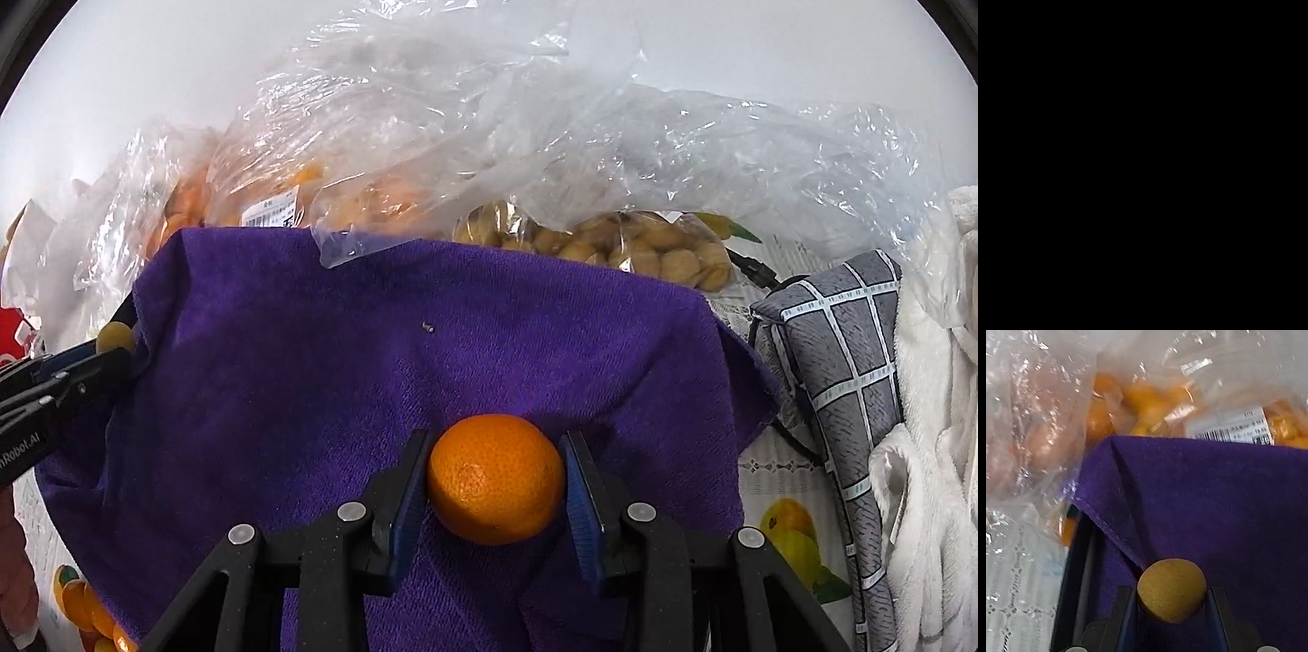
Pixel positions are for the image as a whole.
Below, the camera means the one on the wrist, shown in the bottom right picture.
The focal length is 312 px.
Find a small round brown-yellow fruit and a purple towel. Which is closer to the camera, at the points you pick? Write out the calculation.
Small round brown-yellow fruit: pixel (1172, 591), depth ≈ 11.0 cm
Purple towel: pixel (1302, 545), depth ≈ 17.8 cm
Comparison: 11.0 < 17.8
Closer: small round brown-yellow fruit
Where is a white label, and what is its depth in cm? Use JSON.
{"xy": [1234, 427], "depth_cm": 19.9}
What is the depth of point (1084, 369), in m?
0.180
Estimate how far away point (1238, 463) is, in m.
0.186
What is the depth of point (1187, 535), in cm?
18.0
